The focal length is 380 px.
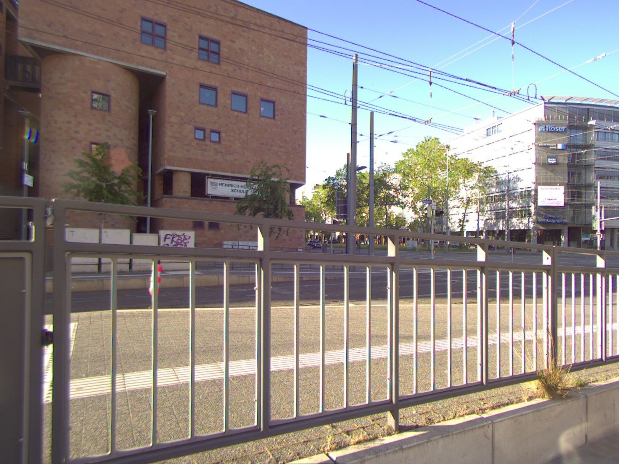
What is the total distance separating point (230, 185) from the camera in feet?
102

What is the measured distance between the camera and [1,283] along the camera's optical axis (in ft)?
29.5

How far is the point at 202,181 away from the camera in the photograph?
35.7 metres

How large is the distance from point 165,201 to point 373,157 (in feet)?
53.6

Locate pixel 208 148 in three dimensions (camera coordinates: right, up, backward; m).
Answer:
(-7.85, 6.27, -30.00)

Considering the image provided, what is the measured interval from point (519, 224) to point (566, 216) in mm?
7715

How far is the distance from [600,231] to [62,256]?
8192cm

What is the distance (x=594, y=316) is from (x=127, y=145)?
95.2ft

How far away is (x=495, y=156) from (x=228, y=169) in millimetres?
61550

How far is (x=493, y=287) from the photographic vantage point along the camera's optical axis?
36.1ft

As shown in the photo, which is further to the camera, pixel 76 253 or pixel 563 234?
pixel 563 234

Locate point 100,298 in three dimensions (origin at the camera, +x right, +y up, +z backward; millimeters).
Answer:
(-4488, -1381, -8313)

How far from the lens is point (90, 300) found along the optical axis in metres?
8.12

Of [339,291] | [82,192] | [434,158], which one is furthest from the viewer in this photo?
[434,158]

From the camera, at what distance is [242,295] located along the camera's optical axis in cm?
916

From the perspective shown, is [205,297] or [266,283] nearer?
[205,297]

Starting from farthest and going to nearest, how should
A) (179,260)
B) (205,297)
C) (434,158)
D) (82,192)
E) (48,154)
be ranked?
1. (434,158)
2. (48,154)
3. (82,192)
4. (179,260)
5. (205,297)

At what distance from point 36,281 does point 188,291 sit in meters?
3.58

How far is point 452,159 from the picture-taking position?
217 feet

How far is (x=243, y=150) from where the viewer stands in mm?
31514

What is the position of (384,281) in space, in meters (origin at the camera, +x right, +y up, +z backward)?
(2.40, -1.53, -12.13)

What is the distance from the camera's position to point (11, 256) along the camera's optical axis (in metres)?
11.5

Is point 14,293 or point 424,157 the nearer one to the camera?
point 14,293
